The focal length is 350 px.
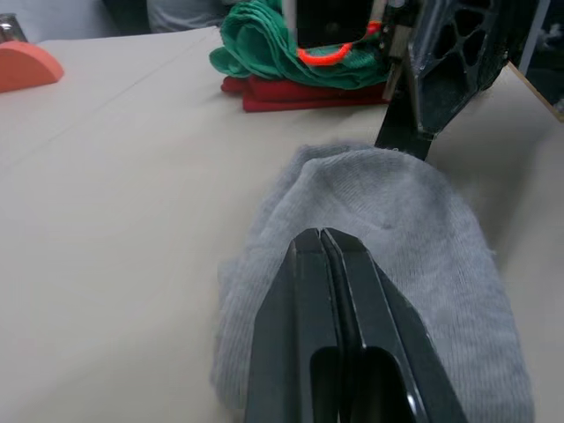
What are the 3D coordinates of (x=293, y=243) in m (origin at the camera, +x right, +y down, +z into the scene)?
(0.003, 0.008, 0.082)

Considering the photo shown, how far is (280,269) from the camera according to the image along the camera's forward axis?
0.077m

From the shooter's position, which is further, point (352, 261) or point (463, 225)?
point (463, 225)

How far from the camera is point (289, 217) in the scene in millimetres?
113

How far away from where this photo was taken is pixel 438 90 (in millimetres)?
114

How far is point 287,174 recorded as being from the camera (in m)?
0.133

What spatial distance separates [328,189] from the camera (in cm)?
12.5

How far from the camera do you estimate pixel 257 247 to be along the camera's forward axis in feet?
0.333

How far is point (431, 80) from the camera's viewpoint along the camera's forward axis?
4.46 inches

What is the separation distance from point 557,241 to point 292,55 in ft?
0.713

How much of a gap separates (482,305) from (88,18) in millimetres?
973

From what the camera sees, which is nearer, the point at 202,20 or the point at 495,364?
the point at 495,364

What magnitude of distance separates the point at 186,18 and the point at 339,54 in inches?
31.05

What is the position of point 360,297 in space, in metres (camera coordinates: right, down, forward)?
(0.015, 0.016, 0.065)

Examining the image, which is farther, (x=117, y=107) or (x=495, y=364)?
(x=117, y=107)

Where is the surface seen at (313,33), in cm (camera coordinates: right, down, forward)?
(1.5, -8.0, 15.5)

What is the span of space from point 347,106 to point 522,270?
0.631 feet

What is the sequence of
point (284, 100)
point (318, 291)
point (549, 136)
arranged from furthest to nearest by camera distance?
point (284, 100) → point (549, 136) → point (318, 291)

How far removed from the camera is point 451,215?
0.378 feet

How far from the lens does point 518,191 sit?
17.5cm

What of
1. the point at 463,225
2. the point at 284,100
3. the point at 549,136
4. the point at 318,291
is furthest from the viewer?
the point at 284,100

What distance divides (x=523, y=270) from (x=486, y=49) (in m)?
0.080
